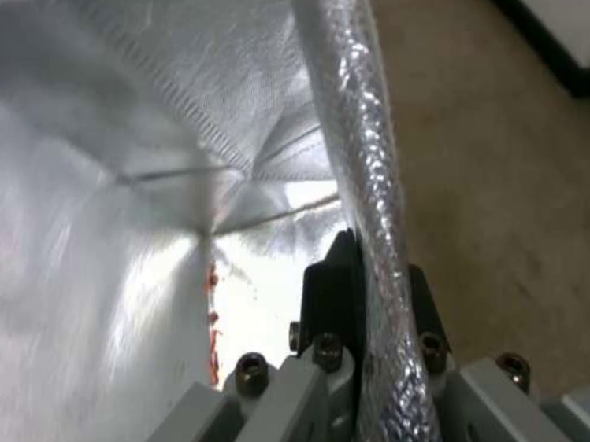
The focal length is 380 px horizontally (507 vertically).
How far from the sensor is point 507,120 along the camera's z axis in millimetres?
794

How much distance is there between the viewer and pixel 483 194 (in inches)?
27.64

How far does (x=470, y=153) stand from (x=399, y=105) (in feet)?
0.552

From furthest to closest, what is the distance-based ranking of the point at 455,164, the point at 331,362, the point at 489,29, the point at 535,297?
the point at 489,29 → the point at 455,164 → the point at 535,297 → the point at 331,362

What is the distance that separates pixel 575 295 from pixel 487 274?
0.148 m

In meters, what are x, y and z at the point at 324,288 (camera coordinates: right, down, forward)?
(0.009, 0.015, 0.114)

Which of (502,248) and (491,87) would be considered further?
(491,87)

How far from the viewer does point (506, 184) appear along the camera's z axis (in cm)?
71.3

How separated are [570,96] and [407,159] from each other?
43.1 cm

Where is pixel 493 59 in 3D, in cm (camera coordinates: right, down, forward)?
(47.5, -29.1, 89.1)

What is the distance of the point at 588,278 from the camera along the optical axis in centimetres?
61.3

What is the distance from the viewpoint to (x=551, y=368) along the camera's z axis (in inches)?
21.26

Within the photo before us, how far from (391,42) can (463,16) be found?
22.4 centimetres

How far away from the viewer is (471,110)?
0.813 m

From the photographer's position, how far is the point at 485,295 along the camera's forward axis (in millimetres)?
600

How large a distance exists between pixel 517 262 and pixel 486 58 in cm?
44.3

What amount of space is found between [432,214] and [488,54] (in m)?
0.427

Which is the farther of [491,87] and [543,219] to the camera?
[491,87]

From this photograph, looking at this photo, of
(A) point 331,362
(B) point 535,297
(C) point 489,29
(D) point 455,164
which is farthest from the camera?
(C) point 489,29

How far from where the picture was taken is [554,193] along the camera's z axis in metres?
0.700

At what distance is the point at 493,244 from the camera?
648 mm

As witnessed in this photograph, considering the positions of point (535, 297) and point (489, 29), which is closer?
point (535, 297)

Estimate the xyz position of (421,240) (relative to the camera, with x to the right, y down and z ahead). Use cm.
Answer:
(21.9, 2.6, 65.2)
